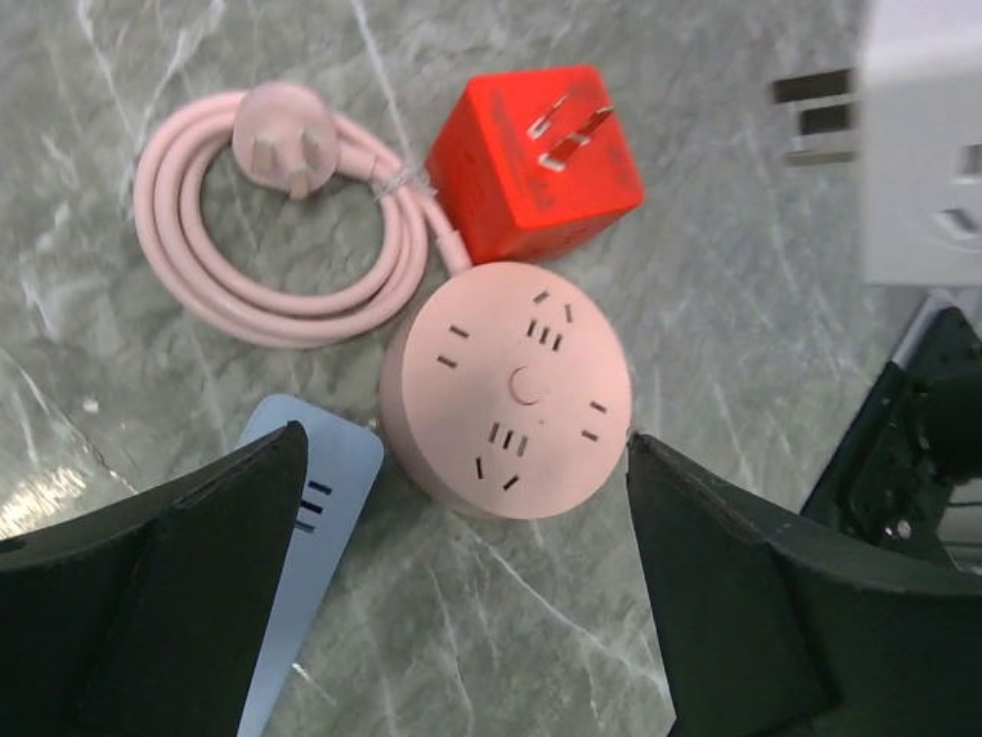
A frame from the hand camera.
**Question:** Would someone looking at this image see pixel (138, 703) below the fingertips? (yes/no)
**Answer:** Yes.

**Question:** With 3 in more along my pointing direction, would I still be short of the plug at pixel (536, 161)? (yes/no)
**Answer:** yes

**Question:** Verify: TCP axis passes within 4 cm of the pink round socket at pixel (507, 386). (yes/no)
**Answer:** no

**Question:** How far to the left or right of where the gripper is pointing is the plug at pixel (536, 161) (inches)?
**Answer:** 0.8 in right to line up with the plug at pixel (536, 161).

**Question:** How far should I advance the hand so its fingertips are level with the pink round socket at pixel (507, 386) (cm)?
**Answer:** 5.9 cm.

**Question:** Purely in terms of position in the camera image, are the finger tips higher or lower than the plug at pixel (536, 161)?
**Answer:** The finger tips are lower in the camera image.

